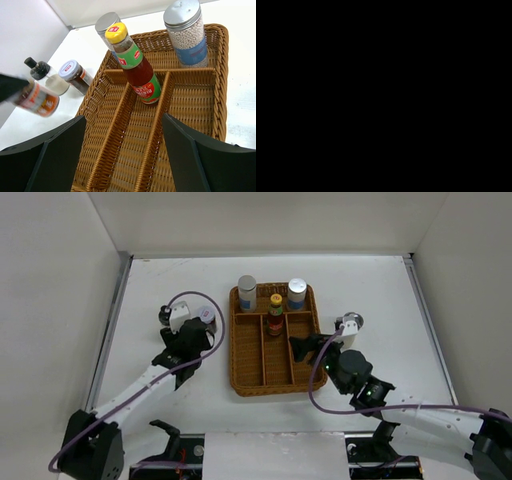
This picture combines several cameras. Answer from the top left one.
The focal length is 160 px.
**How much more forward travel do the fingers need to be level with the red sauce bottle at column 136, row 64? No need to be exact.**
about 12 centimeters

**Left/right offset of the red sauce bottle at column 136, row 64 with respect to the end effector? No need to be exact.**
2 centimeters to the right

